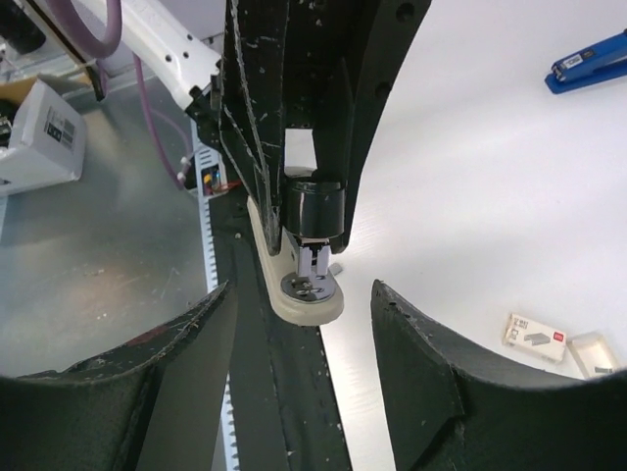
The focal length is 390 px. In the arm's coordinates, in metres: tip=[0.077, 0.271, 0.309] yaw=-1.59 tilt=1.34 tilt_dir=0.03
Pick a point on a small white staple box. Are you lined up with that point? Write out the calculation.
Small white staple box: pixel (532, 338)
Spot straight below the gripper: (319, 315)
Gap right in the image ≈ 0.177 m
Gap up in the image ≈ 0.034 m, after correcting for the viewing angle (in raw pixels, the point is below the landing spot)
Image right, in the arm's axes = (cos(yaw), sin(yaw)) = (cos(-1.59), sin(-1.59)) = (-0.019, -1.000)
Image up, in the arm's axes = (-sin(yaw), cos(yaw)) = (1.000, -0.019)
Move = gap right × image right + gap up × image up = 0.177 × (-0.019, -1.000) + 0.034 × (1.000, -0.019) = (0.031, -0.178) m
Goal = tip + move = (0.077, 0.271) + (0.031, -0.178) = (0.108, 0.093) m
Length of the move = √(0.031² + (-0.178)²) = 0.181 m
Lined up (within 0.02 m)? 0.181 ≥ 0.02, so no
